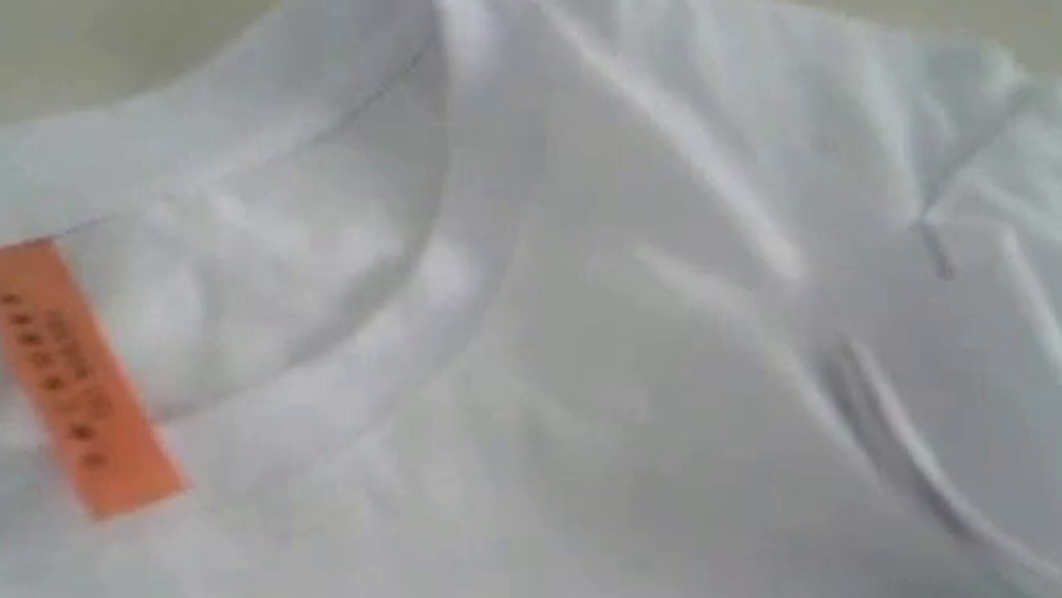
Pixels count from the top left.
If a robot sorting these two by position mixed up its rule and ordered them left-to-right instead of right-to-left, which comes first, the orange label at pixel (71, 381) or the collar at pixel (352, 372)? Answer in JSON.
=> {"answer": "the orange label"}
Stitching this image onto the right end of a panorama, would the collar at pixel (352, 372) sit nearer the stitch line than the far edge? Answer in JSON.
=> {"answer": "yes"}
